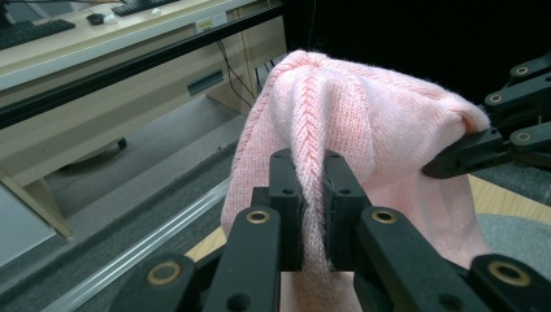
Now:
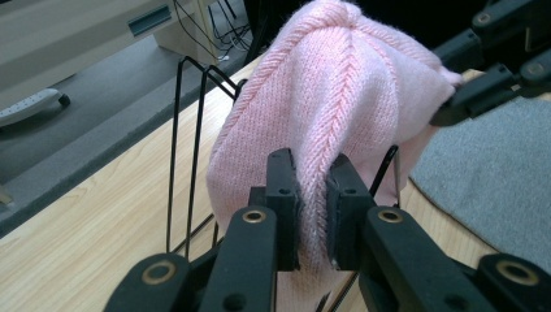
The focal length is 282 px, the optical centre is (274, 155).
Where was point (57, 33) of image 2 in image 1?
[131, 95]
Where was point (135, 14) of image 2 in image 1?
[194, 78]
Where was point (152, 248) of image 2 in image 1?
out of view
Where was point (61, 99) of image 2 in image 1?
[120, 142]
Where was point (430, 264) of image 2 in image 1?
on the gripper
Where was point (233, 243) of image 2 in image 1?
on the gripper
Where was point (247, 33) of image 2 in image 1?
hidden
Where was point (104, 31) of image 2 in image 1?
[167, 92]
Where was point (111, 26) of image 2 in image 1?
[173, 88]
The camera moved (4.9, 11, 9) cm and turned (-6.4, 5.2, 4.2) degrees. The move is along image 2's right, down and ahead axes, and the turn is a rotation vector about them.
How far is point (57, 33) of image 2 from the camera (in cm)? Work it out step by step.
In image 1: (131, 95)
Lens distortion: small
With the camera's turn undone = (131, 95) rotated by (6.4, -5.2, -4.2) degrees = (87, 70)
Shift in y = 70 - 33 = 37 px
Pixels from centre = 70 - 155 = -85 px
Depth = (focal length * move down - pixels from centre * move ahead) / shift = (282 * 11 - (-85) * 9) / 37 = (3102 - (-765)) / 37 = 3867 / 37 = 104.5 cm
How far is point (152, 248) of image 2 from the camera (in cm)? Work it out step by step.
In image 1: out of view, so can't triangulate
Depth by eye ~ 29.4 cm
